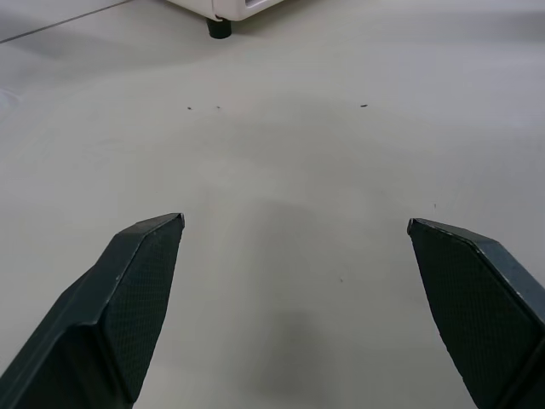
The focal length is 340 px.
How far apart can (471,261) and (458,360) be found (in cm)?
2.3

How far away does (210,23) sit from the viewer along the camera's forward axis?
27.8cm

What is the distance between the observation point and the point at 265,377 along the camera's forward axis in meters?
0.107

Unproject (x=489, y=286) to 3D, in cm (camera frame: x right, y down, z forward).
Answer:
(4.4, 1.6, 6.7)

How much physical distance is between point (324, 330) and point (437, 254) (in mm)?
50

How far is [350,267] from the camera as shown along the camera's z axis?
133mm

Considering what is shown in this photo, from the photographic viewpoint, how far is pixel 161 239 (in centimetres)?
8.3

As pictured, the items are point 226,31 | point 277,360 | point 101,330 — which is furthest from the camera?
point 226,31

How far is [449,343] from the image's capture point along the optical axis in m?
0.078

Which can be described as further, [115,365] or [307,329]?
[307,329]

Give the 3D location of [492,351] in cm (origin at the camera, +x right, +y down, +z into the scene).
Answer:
(4.3, 2.9, 6.5)

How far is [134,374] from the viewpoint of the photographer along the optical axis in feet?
0.218

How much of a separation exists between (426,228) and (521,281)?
0.031m

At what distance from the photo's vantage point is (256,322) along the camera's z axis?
0.122m

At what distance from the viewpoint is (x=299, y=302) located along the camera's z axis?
4.99 inches

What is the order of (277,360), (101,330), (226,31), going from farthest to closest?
(226,31) → (277,360) → (101,330)

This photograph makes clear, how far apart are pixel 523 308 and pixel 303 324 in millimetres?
74

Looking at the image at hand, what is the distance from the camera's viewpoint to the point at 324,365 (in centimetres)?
10.7

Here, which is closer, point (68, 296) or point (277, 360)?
point (68, 296)

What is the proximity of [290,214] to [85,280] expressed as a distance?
4.09 inches

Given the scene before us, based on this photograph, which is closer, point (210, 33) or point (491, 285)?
point (491, 285)

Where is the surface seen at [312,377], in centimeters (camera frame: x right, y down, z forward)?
(1.3, 5.4, 10.5)

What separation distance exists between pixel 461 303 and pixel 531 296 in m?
0.015
